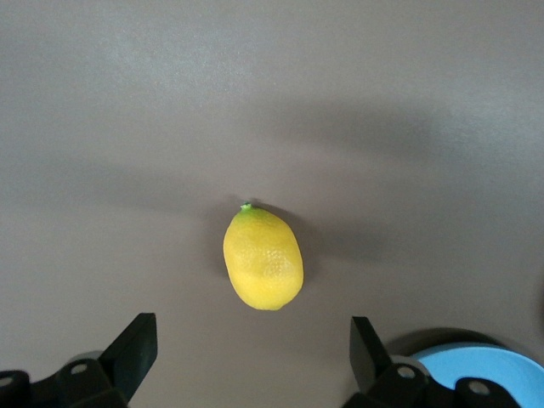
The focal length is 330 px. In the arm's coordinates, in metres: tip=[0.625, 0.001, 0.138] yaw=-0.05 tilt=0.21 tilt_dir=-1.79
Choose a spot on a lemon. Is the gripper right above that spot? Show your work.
Lemon: at (263, 259)
Where the gripper would land: (265, 255)
Gap right in the image ≈ -0.002 m
Gap up in the image ≈ -0.003 m
Image right, in the arm's axes = (cos(yaw), sin(yaw)) = (cos(-0.05), sin(-0.05)) = (0.999, -0.050)
Image up, in the arm's axes = (-sin(yaw), cos(yaw)) = (0.050, 0.999)
Move = gap right × image right + gap up × image up = -0.002 × (0.999, -0.050) + (-0.003) × (0.050, 0.999) = (-0.002, -0.003) m
New position = tip + move = (0.625, 0.001) + (-0.002, -0.003) = (0.623, -0.002) m
Distance to move = √((-0.002)² + (-0.003)²) = 0.004 m
Lined up (within 0.02 m)? 0.004 < 0.02, so yes
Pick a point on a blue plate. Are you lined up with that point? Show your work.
Blue plate: at (484, 366)
Where the gripper would land: (265, 255)
Gap right in the image ≈ 0.219 m
Gap up in the image ≈ -0.148 m
Image right, in the arm's axes = (cos(yaw), sin(yaw)) = (cos(-0.05), sin(-0.05)) = (0.999, -0.050)
Image up, in the arm's axes = (-sin(yaw), cos(yaw)) = (0.050, 0.999)
Move = gap right × image right + gap up × image up = 0.219 × (0.999, -0.050) + (-0.148) × (0.050, 0.999) = (0.211, -0.159) m
New position = tip + move = (0.625, 0.001) + (0.211, -0.159) = (0.836, -0.158) m
Distance to move = √(0.211² + (-0.159)²) = 0.264 m
Lined up (within 0.02 m)? 0.264 ≥ 0.02, so no
